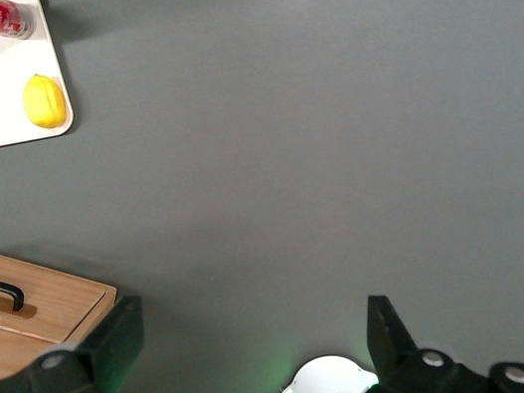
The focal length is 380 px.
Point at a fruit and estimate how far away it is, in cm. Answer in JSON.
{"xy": [44, 101], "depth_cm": 58.4}
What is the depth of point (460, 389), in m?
0.088
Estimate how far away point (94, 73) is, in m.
0.614
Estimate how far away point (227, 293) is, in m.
0.709
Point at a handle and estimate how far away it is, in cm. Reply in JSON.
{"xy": [13, 291], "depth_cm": 55.8}
